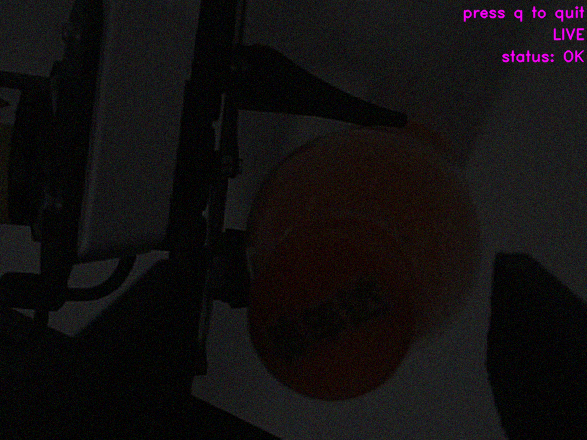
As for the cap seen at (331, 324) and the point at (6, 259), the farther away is the point at (6, 259).
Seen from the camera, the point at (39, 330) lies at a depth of 285 millimeters.
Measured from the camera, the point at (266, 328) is 118 millimeters away.
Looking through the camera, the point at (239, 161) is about 250 millimeters away.
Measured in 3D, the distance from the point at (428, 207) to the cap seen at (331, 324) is 47 millimeters.
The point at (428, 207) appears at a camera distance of 148 millimeters.
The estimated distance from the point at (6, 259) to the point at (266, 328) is 334 millimeters.
